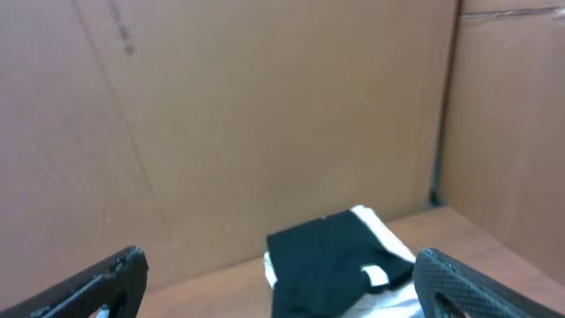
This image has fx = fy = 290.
Which object has the greater depth, point (146, 143) or point (332, 193)?
point (332, 193)

Distance from point (385, 32) to point (146, 143)?
about 0.495 meters

How far is point (306, 42) from me, looking through this camera?
about 0.517 meters

Distance of point (385, 32) from the lens?
about 0.545 meters

